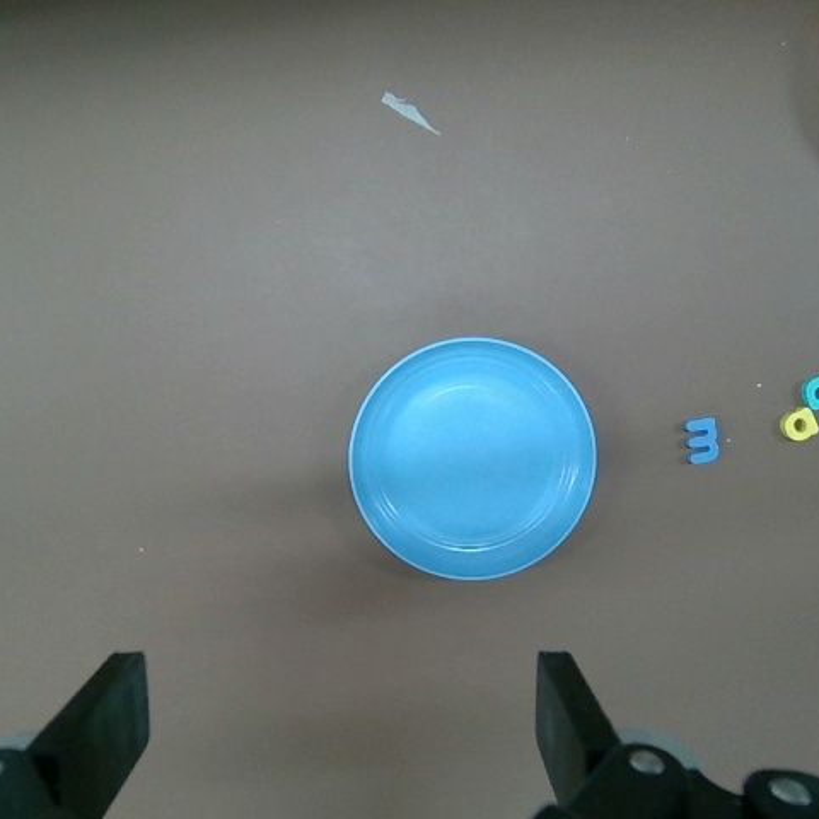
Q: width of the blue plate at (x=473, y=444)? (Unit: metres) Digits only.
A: 0.197
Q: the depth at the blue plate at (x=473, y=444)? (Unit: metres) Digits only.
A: 0.545
